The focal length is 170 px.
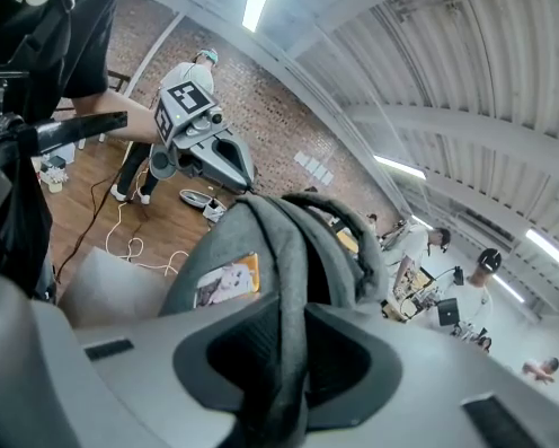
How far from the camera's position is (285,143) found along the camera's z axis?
11.084 ft

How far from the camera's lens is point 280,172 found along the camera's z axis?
3671 mm

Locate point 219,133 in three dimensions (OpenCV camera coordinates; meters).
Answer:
(-0.100, -0.145, 0.249)

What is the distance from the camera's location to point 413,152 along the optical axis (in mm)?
2570

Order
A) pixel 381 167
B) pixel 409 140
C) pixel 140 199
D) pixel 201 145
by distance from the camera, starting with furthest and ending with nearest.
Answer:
1. pixel 381 167
2. pixel 409 140
3. pixel 140 199
4. pixel 201 145

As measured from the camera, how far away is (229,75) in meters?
2.431

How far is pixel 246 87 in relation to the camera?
8.602 ft

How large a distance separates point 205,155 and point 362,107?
11.247 ft

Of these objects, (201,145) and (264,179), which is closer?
(201,145)

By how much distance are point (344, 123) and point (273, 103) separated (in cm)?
154.0

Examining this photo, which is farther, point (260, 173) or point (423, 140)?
point (260, 173)

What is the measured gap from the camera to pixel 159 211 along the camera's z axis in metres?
1.894

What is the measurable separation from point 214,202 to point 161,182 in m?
0.900

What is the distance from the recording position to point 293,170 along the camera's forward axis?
3732mm

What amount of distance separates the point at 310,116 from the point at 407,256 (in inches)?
124.61

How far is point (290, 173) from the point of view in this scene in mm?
3738

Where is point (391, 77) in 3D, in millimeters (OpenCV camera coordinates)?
(1422, -1876, 1473)
